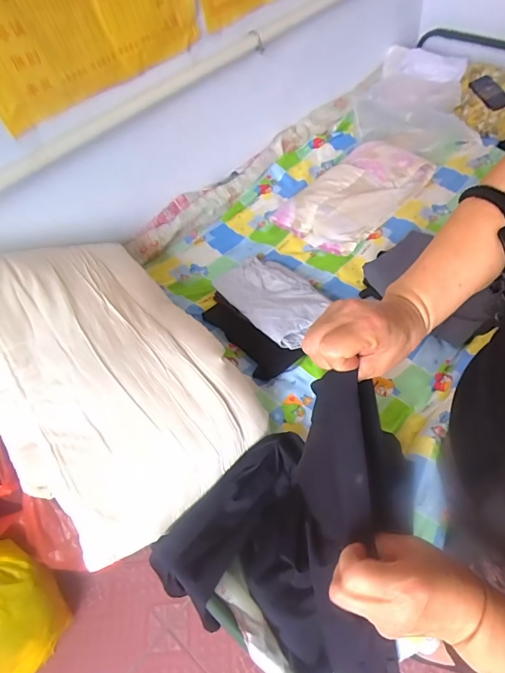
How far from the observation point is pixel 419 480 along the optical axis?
675mm

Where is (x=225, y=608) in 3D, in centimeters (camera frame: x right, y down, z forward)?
(-3.9, 41.8, 58.7)

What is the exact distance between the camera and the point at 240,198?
51.05 inches

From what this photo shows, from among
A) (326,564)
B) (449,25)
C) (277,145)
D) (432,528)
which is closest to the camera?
(326,564)

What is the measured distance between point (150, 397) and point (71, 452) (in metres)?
0.142

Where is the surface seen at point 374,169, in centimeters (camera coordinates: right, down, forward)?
(37.6, -49.8, 124.4)

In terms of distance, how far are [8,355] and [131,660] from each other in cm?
82.5

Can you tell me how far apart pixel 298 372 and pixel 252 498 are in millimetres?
296

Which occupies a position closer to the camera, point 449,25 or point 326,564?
point 326,564

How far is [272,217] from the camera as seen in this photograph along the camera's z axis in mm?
1234

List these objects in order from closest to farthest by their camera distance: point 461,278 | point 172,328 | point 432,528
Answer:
point 461,278 < point 432,528 < point 172,328

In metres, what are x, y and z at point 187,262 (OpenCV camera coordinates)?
(-0.170, -0.195, 1.160)

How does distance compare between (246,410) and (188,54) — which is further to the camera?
(188,54)

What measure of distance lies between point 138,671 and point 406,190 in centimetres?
150.4

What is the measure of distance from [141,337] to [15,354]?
23.4 cm

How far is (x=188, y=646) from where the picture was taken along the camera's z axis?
38.49 inches

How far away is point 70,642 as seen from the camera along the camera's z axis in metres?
1.032

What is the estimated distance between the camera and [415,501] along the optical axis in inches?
26.09

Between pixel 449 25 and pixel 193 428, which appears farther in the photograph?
pixel 449 25

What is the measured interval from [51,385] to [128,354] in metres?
0.135

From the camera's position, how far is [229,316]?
3.494ft

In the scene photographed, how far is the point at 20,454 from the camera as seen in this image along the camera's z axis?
0.713 meters

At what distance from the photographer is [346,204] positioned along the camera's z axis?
3.843 feet
